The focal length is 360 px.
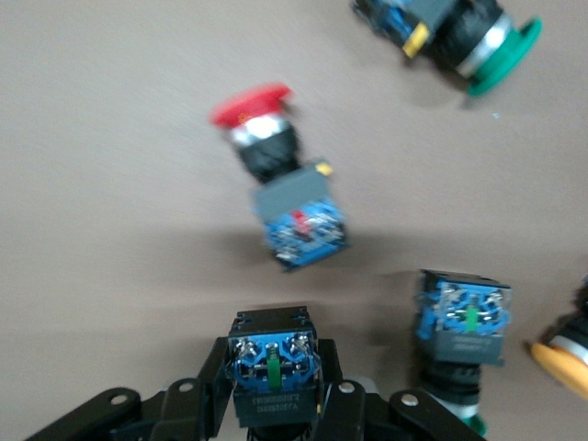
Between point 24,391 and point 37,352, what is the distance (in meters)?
0.023

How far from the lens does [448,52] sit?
0.519ft

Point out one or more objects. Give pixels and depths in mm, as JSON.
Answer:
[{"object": "button", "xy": [274, 368], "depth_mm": 134}]

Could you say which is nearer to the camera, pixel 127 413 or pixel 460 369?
pixel 127 413

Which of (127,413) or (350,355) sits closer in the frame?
(127,413)

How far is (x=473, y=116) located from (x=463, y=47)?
41 mm

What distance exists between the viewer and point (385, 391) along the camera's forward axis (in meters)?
0.197

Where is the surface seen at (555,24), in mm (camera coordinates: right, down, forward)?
(131, -101, 179)

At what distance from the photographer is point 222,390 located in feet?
0.453

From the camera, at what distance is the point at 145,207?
17.9 cm

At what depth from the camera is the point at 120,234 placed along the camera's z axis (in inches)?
7.08

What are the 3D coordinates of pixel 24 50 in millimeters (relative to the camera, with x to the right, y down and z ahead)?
(-129, -83, 168)

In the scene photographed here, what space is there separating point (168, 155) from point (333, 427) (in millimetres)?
142

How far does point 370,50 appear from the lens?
176 mm

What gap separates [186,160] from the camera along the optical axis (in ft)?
0.582

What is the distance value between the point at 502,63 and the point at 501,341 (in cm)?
12.6

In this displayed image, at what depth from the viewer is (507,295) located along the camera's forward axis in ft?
0.550
